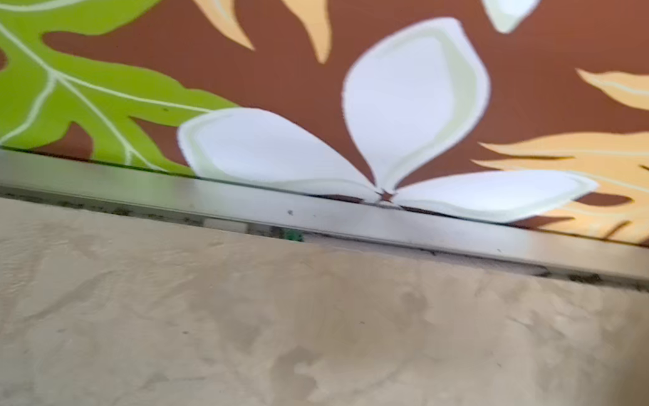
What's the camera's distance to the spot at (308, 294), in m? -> ~0.209 m.
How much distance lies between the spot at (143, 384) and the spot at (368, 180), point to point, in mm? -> ~143 mm.
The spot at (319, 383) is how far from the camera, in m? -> ~0.188 m.
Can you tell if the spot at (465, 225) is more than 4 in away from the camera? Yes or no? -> Yes.
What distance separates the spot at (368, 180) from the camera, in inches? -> ~9.6 in.
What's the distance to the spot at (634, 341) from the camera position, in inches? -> ~7.7 in.
